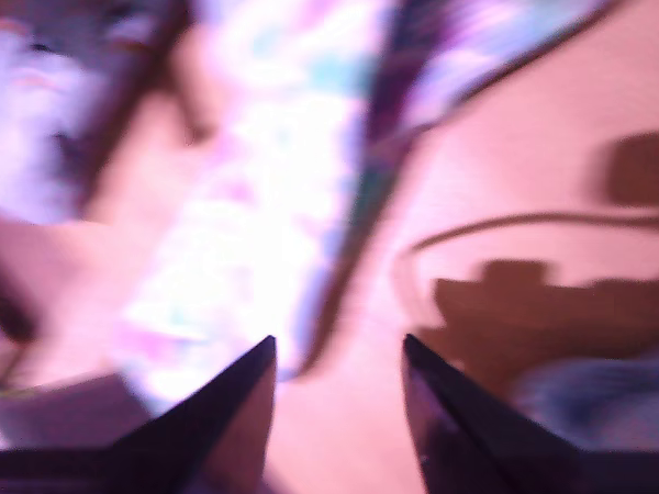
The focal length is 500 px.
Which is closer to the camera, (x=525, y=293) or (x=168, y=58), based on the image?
(x=525, y=293)

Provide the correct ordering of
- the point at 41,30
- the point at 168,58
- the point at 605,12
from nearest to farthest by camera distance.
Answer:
the point at 605,12
the point at 41,30
the point at 168,58

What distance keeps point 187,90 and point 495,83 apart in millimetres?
144

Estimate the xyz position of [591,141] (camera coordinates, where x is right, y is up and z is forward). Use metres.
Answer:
(0.101, 0.041, 0.192)

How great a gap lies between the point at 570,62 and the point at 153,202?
191 mm

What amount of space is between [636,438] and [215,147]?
201 mm

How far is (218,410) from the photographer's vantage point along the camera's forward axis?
0.091 metres

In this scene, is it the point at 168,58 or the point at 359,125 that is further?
the point at 168,58

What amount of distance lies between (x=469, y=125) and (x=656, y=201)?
0.075 metres

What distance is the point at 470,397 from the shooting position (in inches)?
3.75

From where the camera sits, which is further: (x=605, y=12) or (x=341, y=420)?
(x=341, y=420)

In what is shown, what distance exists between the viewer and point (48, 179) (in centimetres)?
24.3

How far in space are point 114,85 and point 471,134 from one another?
0.163 m

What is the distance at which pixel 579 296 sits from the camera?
196 mm

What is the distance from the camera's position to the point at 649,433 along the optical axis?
0.550 feet

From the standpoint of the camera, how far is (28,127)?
8.88 inches

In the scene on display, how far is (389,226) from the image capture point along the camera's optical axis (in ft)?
0.712

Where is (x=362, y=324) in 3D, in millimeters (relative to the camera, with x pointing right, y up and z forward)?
(15, -35, 224)

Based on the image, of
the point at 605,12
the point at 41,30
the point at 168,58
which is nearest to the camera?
the point at 605,12

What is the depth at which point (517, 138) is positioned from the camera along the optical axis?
0.200 meters

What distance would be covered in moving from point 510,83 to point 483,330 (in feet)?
0.331

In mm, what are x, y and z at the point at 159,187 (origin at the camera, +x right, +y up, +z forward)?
(-81, 29, 240)

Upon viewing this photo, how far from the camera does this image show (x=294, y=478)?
0.789 ft
